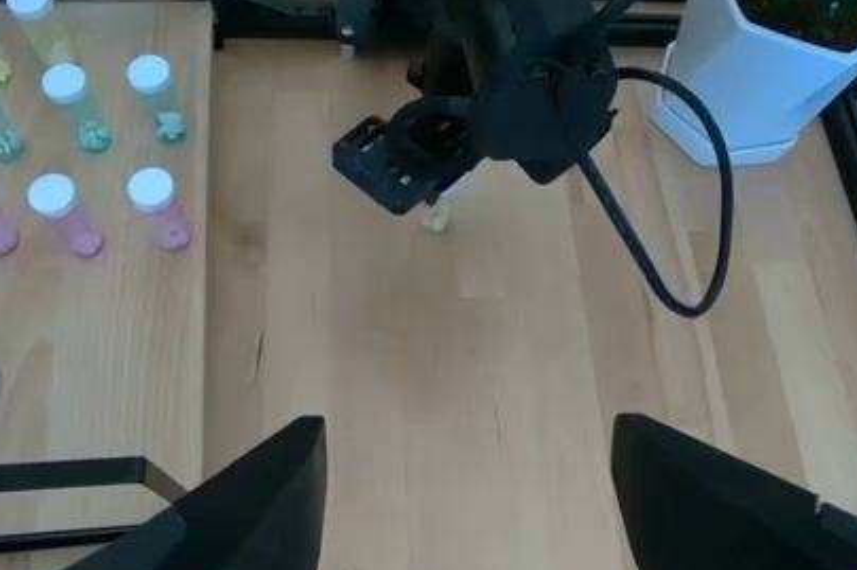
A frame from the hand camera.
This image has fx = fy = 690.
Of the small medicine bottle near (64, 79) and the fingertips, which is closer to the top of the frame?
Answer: The small medicine bottle near (64, 79)
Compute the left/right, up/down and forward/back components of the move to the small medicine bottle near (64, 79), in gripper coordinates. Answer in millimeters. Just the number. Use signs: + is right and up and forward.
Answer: (-231, 54, 372)
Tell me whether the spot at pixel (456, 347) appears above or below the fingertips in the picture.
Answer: Above
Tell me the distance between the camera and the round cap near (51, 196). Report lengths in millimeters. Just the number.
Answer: 398
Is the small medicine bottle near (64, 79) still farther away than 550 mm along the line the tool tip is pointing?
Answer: No
